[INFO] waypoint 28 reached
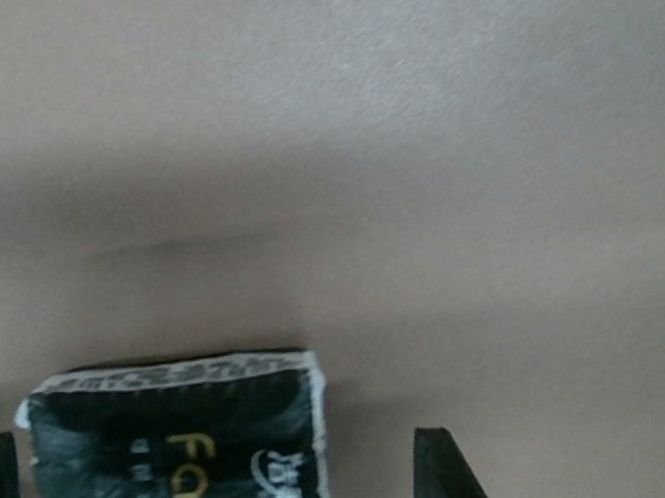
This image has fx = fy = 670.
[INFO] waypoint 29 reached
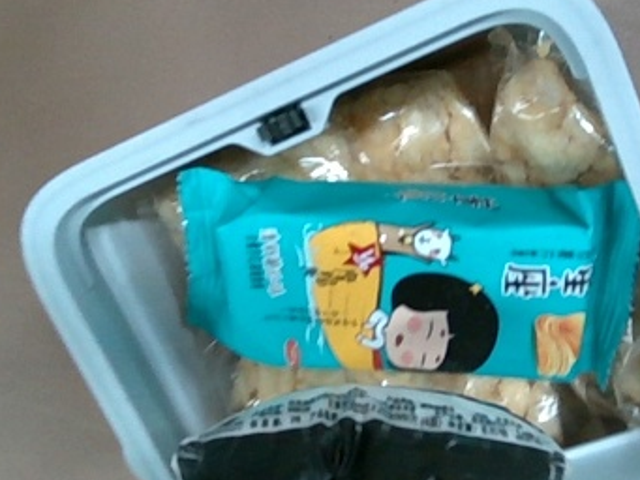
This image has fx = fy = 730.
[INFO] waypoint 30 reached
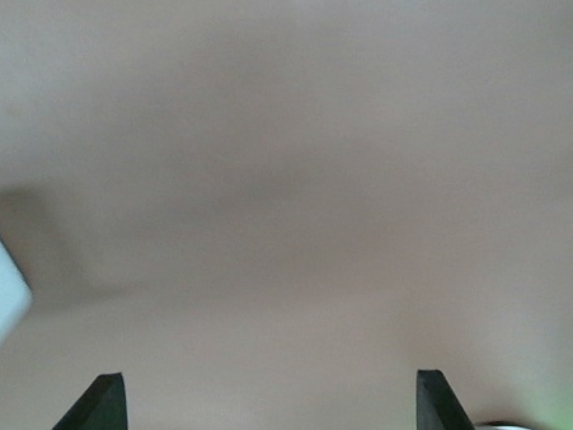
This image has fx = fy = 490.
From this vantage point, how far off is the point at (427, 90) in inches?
18.8 in
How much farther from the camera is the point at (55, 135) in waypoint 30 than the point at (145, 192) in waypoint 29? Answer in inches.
12.0 in
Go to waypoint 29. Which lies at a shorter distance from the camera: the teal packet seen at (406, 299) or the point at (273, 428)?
the point at (273, 428)
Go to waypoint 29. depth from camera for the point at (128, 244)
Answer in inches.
8.5 in
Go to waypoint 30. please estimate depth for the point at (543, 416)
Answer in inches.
26.4 in
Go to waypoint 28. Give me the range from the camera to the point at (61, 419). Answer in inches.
6.3 in
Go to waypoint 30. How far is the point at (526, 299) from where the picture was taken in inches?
23.0 in
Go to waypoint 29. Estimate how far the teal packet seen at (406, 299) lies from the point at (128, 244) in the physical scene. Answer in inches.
3.3 in
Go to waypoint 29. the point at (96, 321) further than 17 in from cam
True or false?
false
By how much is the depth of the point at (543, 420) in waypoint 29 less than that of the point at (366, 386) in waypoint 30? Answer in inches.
17.8 in
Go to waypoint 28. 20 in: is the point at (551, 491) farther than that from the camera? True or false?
false
